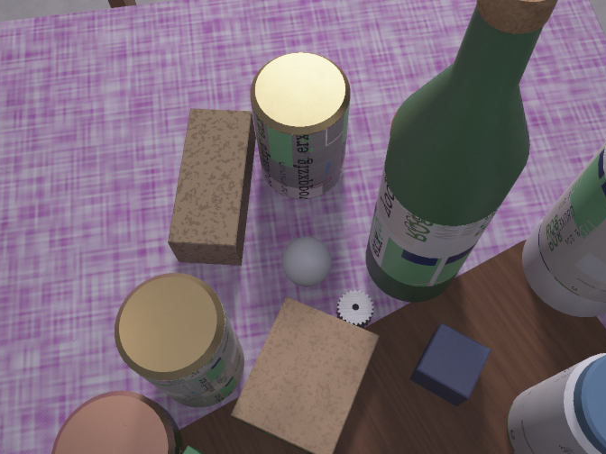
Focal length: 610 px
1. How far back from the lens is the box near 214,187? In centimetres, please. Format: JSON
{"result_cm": 49}
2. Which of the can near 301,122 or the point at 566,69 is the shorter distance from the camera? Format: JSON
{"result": "can near 301,122"}
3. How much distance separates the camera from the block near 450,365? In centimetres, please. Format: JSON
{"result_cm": 43}
